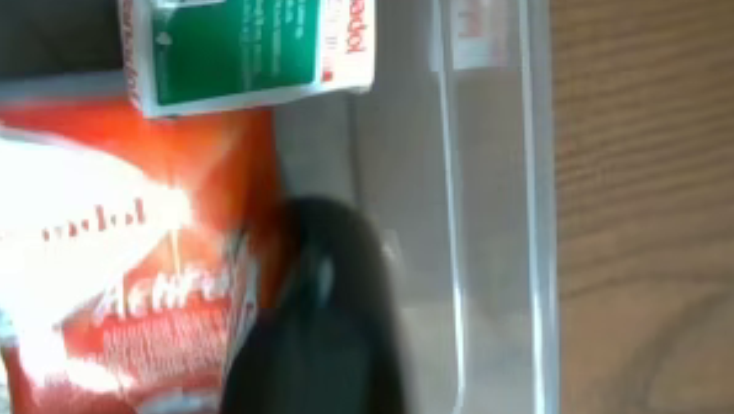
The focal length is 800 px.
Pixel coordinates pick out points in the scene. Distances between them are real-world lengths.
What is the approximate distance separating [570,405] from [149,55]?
18.8 centimetres

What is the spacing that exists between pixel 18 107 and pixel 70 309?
1.81 inches

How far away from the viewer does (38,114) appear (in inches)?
6.35

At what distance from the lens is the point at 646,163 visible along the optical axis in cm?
25.4

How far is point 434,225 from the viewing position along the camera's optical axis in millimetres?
239

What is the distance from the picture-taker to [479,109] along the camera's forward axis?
234 mm

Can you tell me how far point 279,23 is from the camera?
0.16 m

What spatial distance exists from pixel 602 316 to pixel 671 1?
10.1cm

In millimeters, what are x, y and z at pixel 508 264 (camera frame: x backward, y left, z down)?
(-250, -44, 18)

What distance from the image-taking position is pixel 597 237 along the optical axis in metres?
0.26

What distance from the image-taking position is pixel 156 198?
6.79 inches

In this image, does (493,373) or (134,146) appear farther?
(493,373)

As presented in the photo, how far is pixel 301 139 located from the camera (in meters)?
0.22

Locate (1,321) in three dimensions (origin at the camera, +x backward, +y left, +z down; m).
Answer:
(-0.173, 0.080, 0.025)

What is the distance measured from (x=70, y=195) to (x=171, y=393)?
0.06 meters

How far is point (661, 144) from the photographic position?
10.00 inches

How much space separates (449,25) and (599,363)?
0.12 meters

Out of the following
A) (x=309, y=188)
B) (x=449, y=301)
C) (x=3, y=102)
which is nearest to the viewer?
(x=3, y=102)

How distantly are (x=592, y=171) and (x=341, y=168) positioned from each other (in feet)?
0.26

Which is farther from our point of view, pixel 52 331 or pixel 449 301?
pixel 449 301

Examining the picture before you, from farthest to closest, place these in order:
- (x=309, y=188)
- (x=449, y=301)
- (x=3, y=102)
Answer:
1. (x=449, y=301)
2. (x=309, y=188)
3. (x=3, y=102)

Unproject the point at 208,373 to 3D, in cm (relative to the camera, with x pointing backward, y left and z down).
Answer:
(-19.2, 3.9, 4.0)

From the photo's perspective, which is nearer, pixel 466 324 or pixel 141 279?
pixel 141 279
